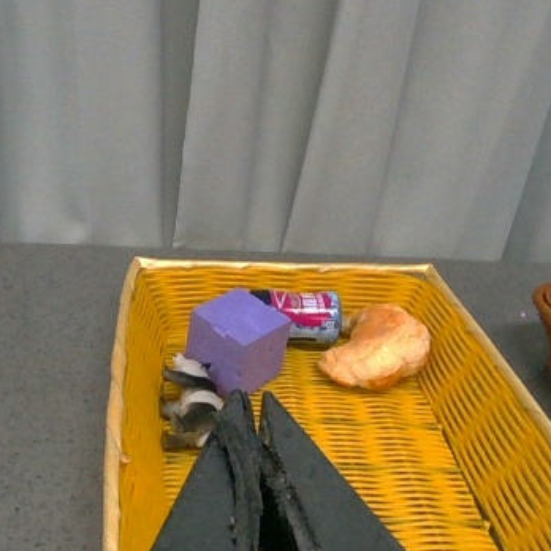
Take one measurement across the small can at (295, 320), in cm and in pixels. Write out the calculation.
Real size: about 4.1 cm
Edges: (295, 340), (296, 292)
Apparent size = sqrt((296 - 295)^2 + (340 - 292)^2) = 48 px
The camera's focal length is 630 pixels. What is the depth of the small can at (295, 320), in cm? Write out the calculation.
Depth = focal length * real size / apparent size = 630 * 4.1 / 48 = 53.8 cm
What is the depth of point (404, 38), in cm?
59.1
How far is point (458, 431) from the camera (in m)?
0.471
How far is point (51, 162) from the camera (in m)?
0.666
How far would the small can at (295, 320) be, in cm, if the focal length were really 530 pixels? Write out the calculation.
Depth = focal length * real size / apparent size = 530 * 4.1 / 48 = 45.3 cm
